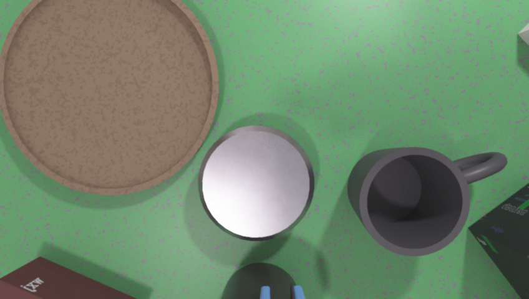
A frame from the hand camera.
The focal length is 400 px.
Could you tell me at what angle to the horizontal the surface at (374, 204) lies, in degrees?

0

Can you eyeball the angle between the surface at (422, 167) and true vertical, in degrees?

4

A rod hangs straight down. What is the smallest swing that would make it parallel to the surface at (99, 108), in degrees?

90

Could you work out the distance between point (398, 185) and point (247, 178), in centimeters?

12

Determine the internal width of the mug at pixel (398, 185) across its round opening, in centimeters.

6

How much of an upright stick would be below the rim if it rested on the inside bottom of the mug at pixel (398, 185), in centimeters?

6

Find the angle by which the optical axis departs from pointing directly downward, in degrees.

3

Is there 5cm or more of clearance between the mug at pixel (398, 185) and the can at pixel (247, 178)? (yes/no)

no

